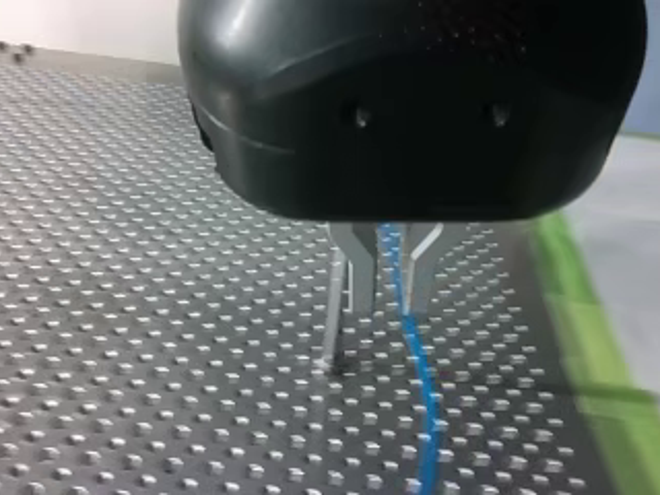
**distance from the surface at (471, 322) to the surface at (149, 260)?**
0.228m.

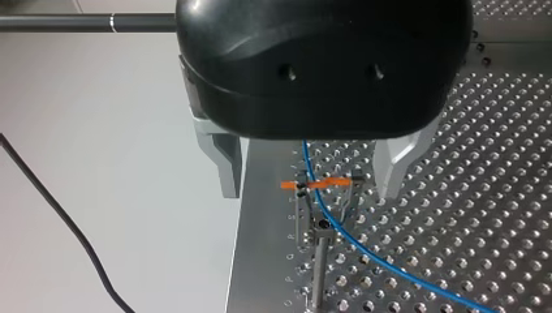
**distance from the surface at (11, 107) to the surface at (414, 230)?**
1.467m.

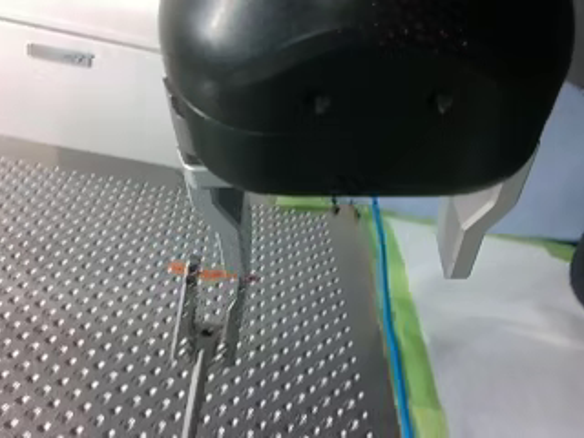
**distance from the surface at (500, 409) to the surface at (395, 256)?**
0.228m.

